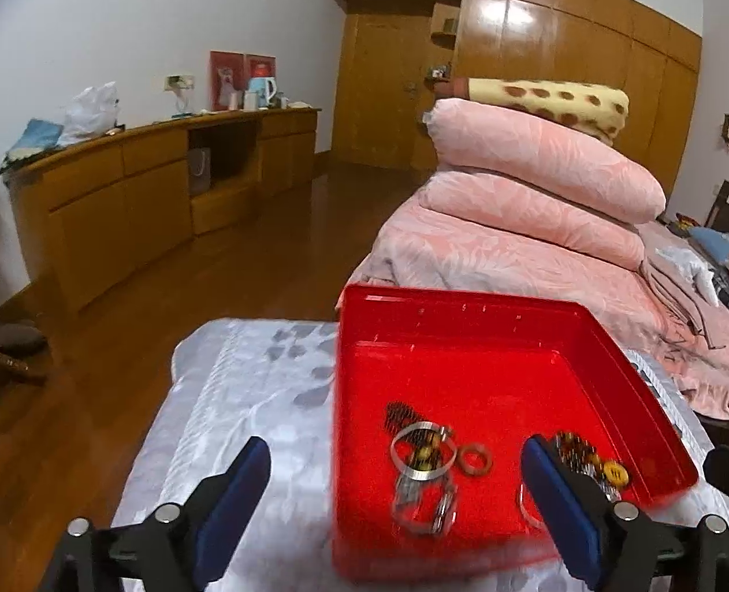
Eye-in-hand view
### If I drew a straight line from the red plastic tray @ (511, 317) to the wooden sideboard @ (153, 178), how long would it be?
151.4 cm.

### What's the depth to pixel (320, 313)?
124.0 cm.

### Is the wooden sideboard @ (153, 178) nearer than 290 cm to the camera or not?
Yes.

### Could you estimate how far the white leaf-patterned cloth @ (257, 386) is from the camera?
28.1 cm.

